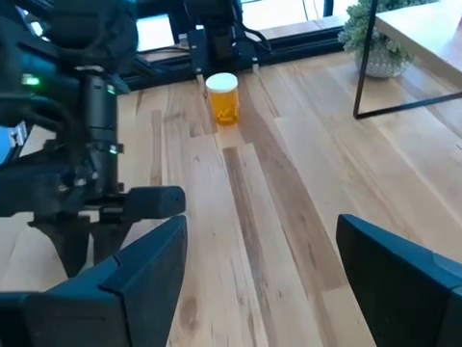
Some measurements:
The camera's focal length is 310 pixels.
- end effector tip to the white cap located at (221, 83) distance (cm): 37.1
